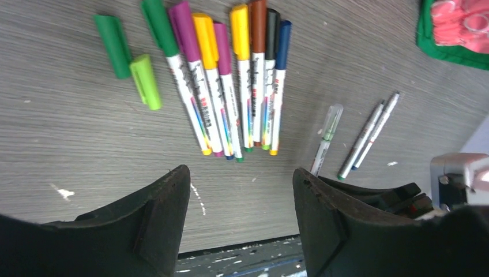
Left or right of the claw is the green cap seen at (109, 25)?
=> Hmm, left.
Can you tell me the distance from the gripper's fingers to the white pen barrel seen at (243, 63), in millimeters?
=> About 105 mm straight-line.
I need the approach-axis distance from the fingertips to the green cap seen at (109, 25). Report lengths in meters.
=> 0.07 m forward.
